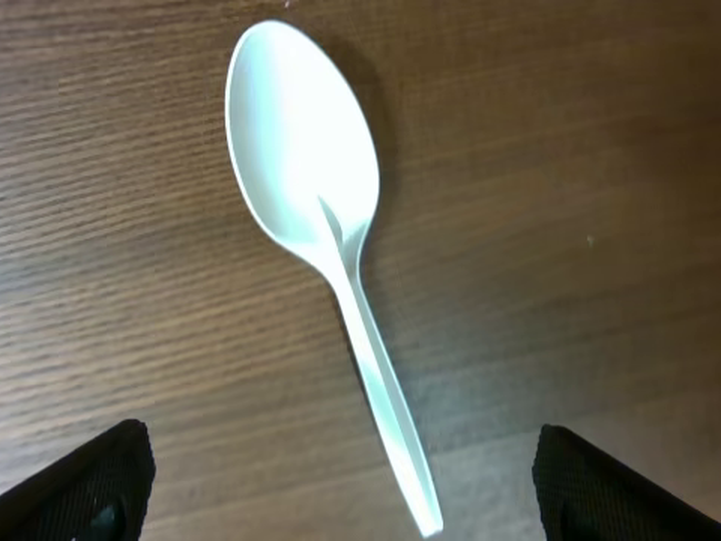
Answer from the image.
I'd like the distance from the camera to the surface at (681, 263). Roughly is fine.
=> Looks like 174 mm.
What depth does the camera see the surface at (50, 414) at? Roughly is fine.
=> Looks like 139 mm.
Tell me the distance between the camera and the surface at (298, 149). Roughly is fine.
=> Looks like 130 mm.
